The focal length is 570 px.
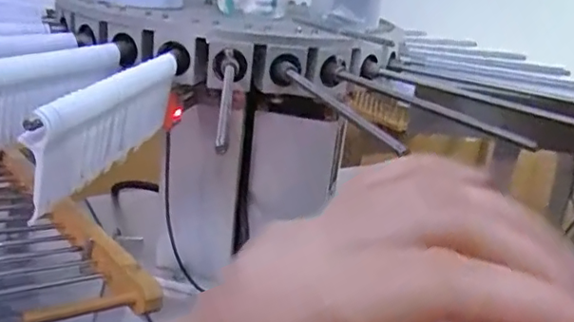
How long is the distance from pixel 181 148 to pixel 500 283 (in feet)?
1.96

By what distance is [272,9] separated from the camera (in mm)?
634

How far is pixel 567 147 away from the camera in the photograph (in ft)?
2.13

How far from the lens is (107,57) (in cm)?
50.8

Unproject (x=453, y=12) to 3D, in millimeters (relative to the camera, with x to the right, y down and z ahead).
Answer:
(335, -298, 1140)

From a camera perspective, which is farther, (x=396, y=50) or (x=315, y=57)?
(x=396, y=50)

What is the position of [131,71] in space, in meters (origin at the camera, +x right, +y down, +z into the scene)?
(-0.117, -0.067, 0.426)

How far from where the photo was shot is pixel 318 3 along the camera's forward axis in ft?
2.25

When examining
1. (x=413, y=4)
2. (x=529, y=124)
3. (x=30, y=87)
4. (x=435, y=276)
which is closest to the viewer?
(x=435, y=276)

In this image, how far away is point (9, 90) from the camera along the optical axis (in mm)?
433

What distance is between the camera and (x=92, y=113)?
0.37m

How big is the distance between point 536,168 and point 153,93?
458 millimetres

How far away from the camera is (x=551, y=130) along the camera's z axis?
0.64 metres

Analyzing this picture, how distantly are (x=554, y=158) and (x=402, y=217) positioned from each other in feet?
1.96

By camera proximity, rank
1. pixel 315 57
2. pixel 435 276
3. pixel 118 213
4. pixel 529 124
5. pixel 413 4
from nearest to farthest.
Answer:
pixel 435 276 → pixel 315 57 → pixel 529 124 → pixel 118 213 → pixel 413 4

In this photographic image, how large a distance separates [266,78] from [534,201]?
0.38 metres

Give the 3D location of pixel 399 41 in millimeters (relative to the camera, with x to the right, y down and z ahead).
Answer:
(130, -138, 655)

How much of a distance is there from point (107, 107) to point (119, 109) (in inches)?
0.96

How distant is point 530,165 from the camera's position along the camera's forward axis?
2.194 ft

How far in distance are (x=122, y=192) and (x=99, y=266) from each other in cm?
37.7

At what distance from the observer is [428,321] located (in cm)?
12.6

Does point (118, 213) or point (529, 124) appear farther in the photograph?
point (118, 213)
